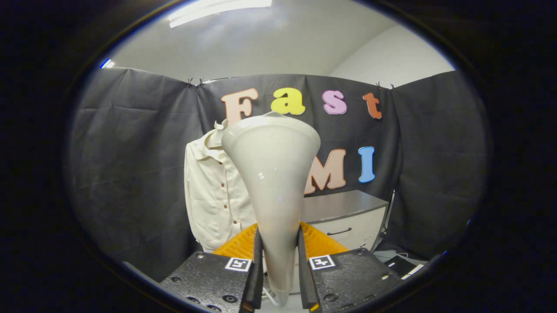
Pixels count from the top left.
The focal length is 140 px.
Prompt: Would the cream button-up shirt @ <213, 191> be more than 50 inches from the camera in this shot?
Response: No.

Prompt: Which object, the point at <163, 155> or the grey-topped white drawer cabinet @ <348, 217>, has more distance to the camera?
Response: The point at <163, 155>.

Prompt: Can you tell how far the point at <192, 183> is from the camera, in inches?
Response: Approximately 20.2 inches.

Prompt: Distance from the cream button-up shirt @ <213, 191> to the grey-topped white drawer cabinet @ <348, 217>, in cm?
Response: Approximately 55.9 centimetres.

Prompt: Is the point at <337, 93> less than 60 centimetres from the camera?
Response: No.

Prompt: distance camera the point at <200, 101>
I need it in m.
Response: Approximately 0.838 metres.

